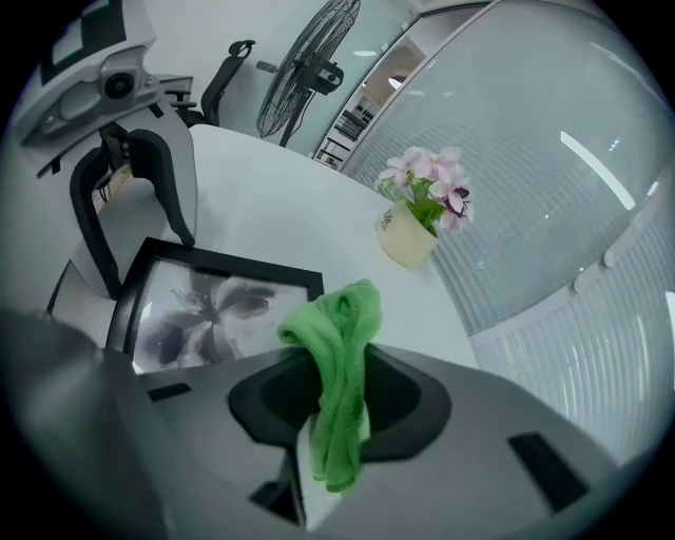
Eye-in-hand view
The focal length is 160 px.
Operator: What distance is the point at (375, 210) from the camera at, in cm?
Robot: About 36.8 cm.
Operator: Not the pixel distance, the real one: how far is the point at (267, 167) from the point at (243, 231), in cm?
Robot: Roughly 15.8 cm.
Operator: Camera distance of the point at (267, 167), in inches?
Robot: I'd say 8.8 in.
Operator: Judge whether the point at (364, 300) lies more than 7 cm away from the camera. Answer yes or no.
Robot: Yes
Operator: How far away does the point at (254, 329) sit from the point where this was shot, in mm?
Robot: About 96 mm.
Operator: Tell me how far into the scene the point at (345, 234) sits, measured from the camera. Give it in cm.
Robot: Its depth is about 23.3 cm.
